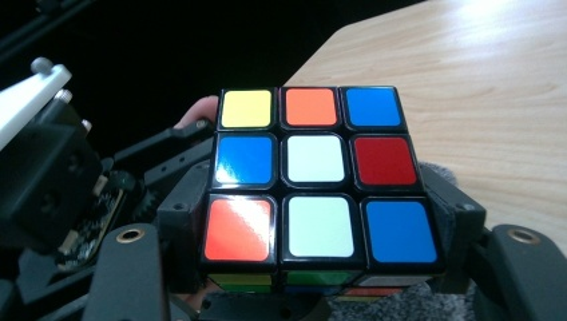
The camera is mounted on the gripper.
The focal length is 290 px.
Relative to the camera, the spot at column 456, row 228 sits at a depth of 0.07 m.
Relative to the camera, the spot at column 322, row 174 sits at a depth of 0.08 m.
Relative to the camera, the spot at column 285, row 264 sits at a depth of 0.07 m.
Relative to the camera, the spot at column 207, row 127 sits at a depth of 0.16 m.
